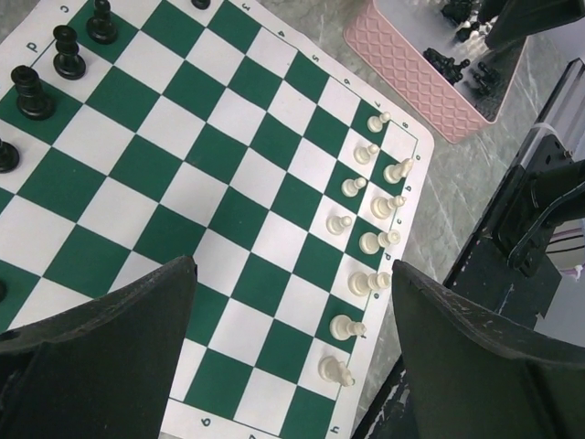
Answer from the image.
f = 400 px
* **the surface at <288, 283> distance from lens:** 30.6 centimetres.
* **distant one of the surface at <548, 129>, the surface at <407, 305>:** The surface at <548, 129>.
* **front-most of the surface at <570, 31>, the surface at <130, 337>:** The surface at <130, 337>.
